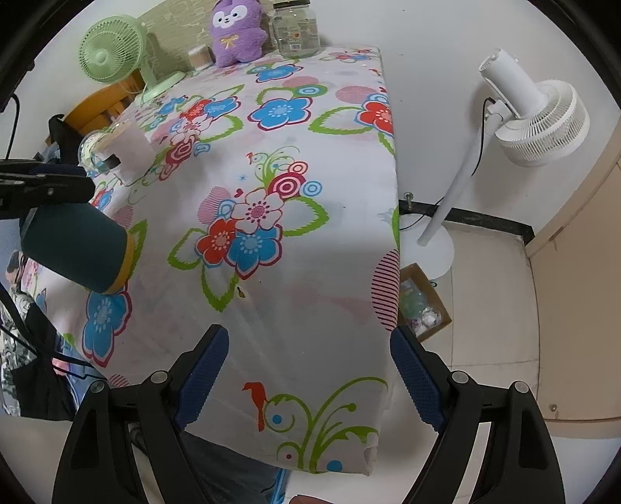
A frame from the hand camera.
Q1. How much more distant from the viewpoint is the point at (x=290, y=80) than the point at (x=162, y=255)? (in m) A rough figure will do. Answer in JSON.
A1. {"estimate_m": 0.12}

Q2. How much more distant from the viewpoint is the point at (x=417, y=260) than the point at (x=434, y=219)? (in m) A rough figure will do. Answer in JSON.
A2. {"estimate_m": 0.13}

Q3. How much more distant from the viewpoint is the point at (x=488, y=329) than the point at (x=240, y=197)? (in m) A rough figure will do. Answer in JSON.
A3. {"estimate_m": 0.55}

